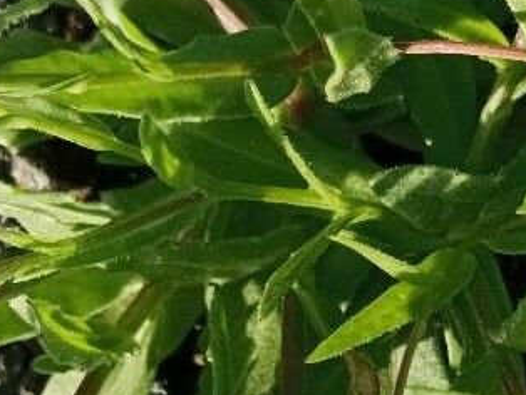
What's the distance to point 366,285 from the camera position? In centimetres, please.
33.7 centimetres.
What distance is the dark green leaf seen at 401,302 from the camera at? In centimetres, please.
29.5 centimetres.
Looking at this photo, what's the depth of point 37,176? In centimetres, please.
37.4 centimetres.
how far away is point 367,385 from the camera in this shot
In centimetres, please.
31.1 centimetres.
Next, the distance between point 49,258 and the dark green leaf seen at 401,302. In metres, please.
0.044 metres.
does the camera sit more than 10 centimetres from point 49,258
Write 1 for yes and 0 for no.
1
